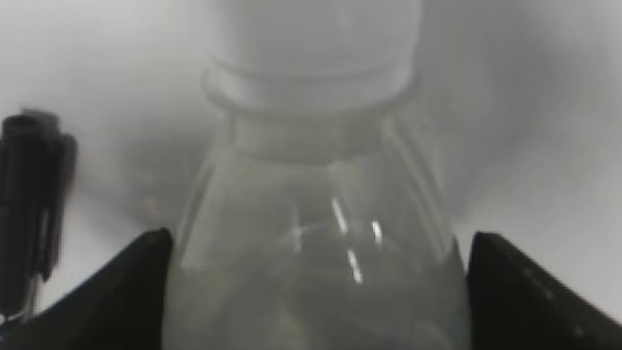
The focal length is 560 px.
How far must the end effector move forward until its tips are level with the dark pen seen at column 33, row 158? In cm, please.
Estimated 0.7 cm.
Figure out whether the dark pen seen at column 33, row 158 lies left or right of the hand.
Left, I think.
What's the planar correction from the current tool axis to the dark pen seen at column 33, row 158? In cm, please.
The gripper should go 5.9 cm to the left and 2.7 cm up.
